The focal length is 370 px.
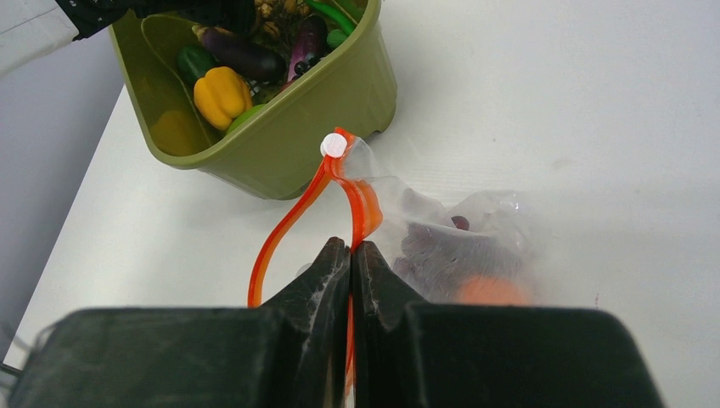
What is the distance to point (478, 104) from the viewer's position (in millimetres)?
442

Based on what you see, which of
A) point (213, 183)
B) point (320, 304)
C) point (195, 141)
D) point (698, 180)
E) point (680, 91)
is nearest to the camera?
point (320, 304)

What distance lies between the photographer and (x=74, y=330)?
0.108 feet

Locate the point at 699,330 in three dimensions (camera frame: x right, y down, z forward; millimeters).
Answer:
(284, 106, 300)

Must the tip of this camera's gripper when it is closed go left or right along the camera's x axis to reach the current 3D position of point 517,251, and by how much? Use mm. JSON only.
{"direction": "right", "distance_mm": 161}

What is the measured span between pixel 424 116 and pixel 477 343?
453 millimetres

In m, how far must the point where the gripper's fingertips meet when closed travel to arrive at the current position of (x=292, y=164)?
0.277

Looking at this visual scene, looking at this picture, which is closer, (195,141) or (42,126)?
(195,141)

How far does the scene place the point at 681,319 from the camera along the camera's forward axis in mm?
307

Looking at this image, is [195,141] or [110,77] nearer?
[195,141]

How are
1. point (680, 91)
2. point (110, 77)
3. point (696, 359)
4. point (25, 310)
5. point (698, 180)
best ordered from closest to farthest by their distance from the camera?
point (696, 359)
point (698, 180)
point (680, 91)
point (25, 310)
point (110, 77)

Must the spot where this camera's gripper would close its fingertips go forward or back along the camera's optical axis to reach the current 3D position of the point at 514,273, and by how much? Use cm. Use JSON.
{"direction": "forward", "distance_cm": 20.3}

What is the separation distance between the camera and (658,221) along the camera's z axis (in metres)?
0.336

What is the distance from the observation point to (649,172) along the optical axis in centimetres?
35.3

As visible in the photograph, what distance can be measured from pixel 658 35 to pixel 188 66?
60.1cm

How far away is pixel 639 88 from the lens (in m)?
0.384

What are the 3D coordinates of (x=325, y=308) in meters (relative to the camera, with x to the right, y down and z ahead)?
(-0.007, 0.025, 0.084)

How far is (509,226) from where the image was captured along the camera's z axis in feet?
1.223

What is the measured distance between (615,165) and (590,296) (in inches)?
5.34

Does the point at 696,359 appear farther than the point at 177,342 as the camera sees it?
Yes

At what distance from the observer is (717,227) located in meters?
0.320

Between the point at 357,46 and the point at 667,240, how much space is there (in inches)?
13.04

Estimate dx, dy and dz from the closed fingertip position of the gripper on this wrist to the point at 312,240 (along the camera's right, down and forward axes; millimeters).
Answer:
(-54, 29, 308)

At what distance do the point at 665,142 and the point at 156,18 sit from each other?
0.673m

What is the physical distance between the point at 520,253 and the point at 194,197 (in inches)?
17.95

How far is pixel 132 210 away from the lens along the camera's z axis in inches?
23.32

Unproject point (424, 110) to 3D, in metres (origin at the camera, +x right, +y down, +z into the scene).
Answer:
(0.086, -0.117, 0.466)
